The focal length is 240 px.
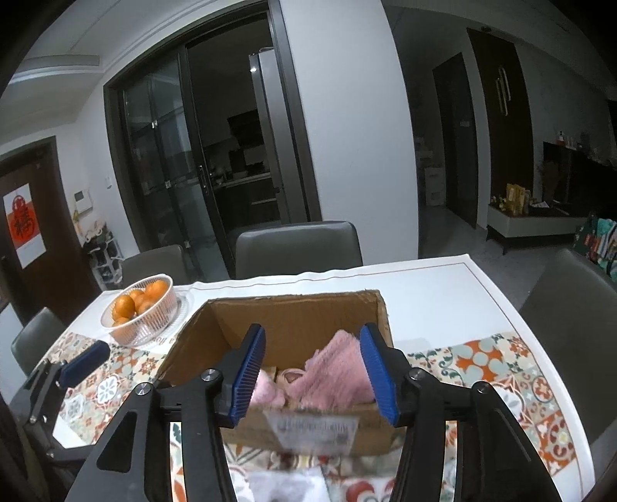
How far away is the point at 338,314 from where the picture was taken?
0.28 m

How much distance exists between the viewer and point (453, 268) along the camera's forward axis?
525mm

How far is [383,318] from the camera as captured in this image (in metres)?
0.22

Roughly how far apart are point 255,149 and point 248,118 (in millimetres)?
517

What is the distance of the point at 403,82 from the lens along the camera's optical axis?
95.5 cm

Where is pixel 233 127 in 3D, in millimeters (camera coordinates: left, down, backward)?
(1190, -2087, -3012)

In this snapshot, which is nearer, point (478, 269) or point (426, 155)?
point (478, 269)

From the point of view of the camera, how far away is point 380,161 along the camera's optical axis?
1.21m

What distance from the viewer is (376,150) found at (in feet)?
3.87

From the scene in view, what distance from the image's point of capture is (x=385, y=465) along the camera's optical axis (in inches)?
7.85

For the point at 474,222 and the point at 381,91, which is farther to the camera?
the point at 474,222

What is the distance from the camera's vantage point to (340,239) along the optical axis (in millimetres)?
630

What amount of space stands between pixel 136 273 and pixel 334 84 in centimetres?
132.8

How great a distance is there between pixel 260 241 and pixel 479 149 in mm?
2537

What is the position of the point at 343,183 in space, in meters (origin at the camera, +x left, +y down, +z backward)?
(-0.177, -0.471, -1.297)

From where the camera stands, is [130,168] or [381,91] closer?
[381,91]

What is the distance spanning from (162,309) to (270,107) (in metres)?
1.37

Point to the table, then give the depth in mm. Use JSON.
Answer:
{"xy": [435, 297], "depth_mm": 453}
